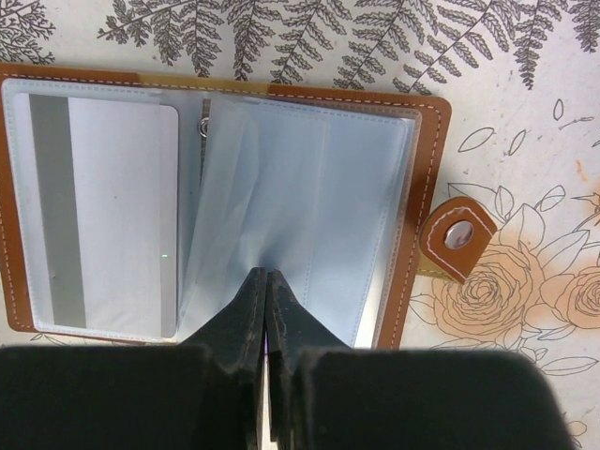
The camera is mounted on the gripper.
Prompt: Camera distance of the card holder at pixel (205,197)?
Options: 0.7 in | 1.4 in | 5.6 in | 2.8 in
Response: 5.6 in

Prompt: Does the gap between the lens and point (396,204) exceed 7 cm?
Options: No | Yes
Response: Yes

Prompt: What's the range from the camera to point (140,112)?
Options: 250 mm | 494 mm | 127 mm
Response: 127 mm

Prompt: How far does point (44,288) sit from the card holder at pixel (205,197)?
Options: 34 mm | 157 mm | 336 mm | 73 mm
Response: 73 mm

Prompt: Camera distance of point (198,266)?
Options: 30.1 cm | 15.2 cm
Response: 15.2 cm

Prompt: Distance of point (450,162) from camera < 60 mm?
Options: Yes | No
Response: No

